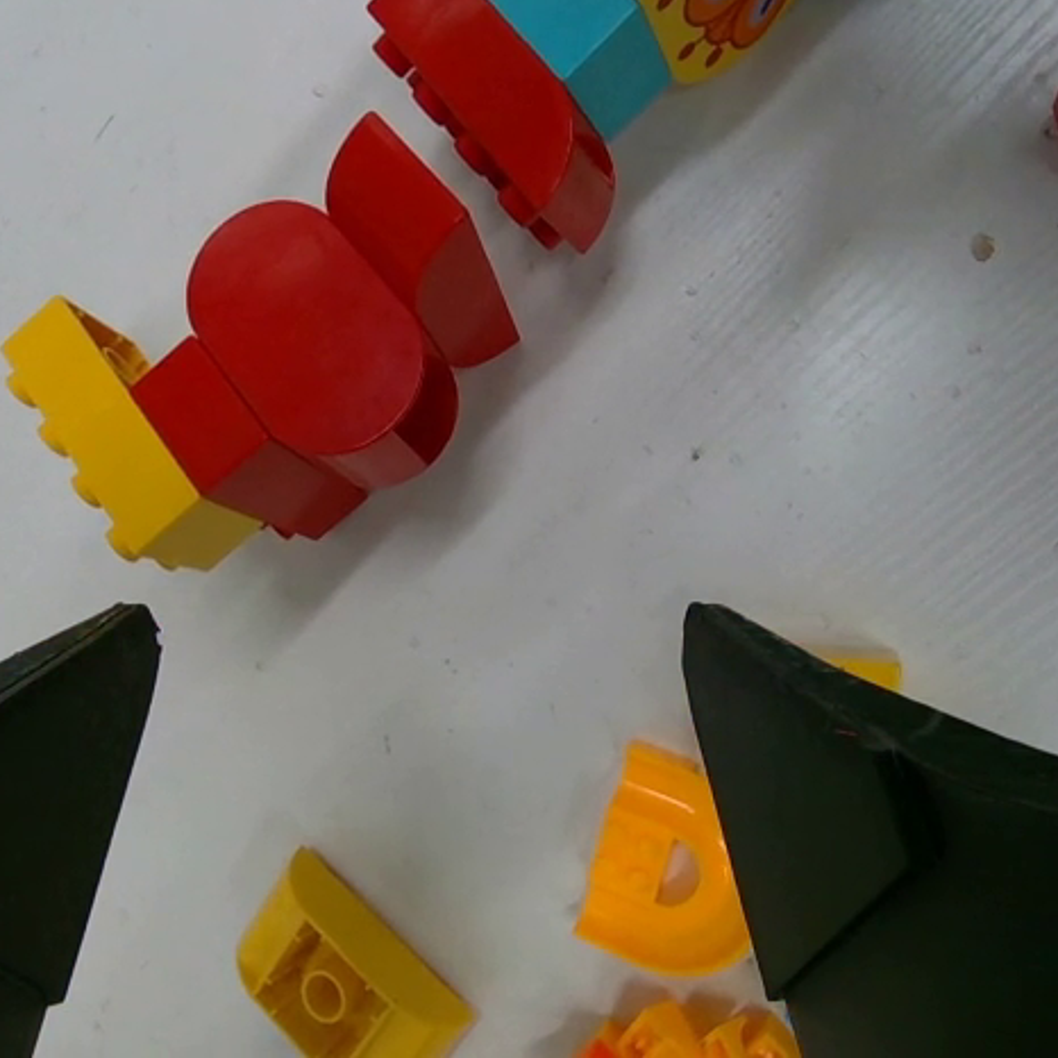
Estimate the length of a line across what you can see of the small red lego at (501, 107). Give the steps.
Real size: about 2.3 cm
Edge pixels: (457, 144), (548, 68)
Size in the image = sqrt((548 - 457)^2 + (144 - 68)^2) = 119 px
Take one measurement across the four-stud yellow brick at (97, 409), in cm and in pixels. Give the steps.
Real size: about 6.9 cm
Edge pixels: (34, 318), (210, 569)
Size in the image = sqrt((210 - 34)^2 + (569 - 318)^2) = 307 px
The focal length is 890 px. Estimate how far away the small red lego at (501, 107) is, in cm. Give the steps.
Distance from the camera = focal length * real size / size in the image = 890 * 2.3 / 119 = 17.2 cm
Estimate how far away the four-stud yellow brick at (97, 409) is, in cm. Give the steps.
Distance from the camera = focal length * real size / size in the image = 890 * 6.9 / 307 = 20.0 cm
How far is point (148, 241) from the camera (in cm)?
27.5
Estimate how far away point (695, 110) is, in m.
0.204
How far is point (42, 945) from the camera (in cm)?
11.1
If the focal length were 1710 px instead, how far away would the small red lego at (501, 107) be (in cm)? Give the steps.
Distance from the camera = focal length * real size / size in the image = 1710 * 2.3 / 119 = 33.1 cm
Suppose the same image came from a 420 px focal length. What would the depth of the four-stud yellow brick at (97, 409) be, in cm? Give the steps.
Distance from the camera = focal length * real size / size in the image = 420 * 6.9 / 307 = 9.4 cm
